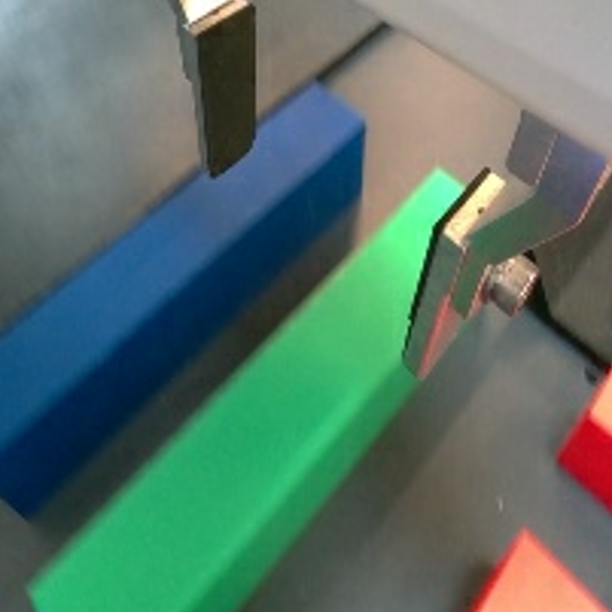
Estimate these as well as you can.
further back: the spot at 196,41 or the spot at 293,269:
spot at 293,269
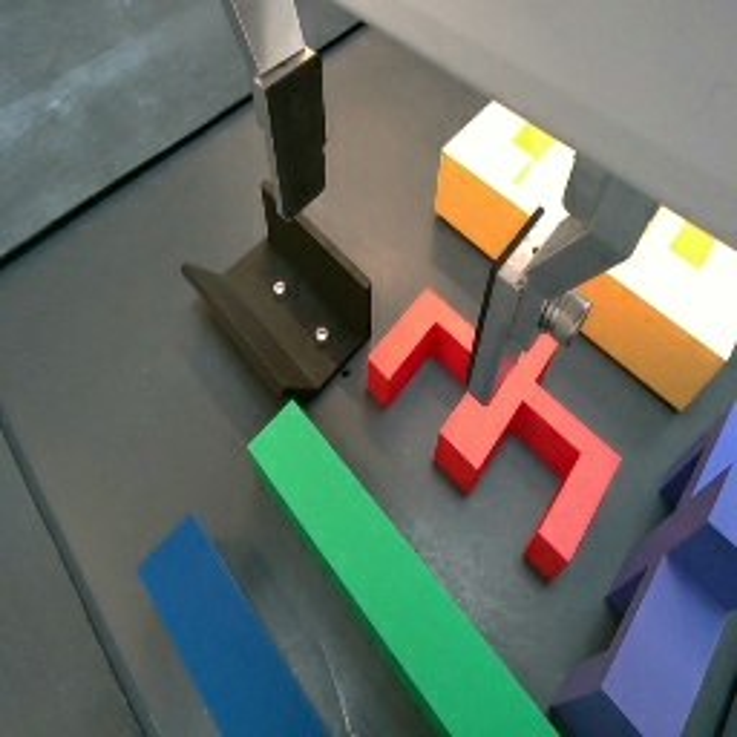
further back: the spot at 591,672 or the spot at 367,145:
spot at 367,145
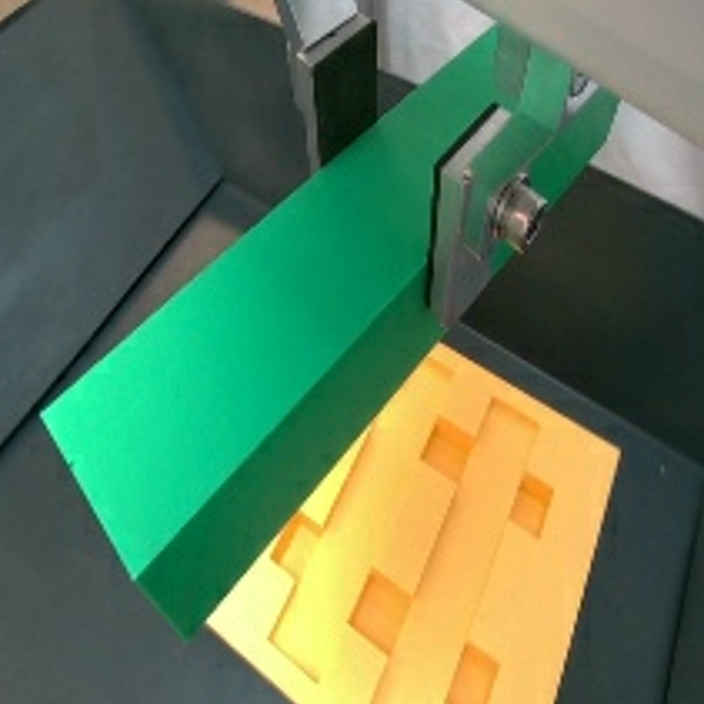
further back: the spot at 658,662 or the spot at 508,311:
spot at 508,311
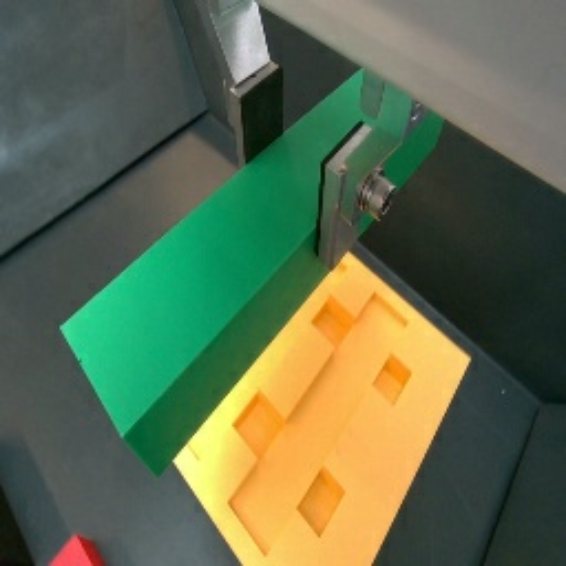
further back: the spot at 96,51 or the spot at 452,339:
spot at 96,51
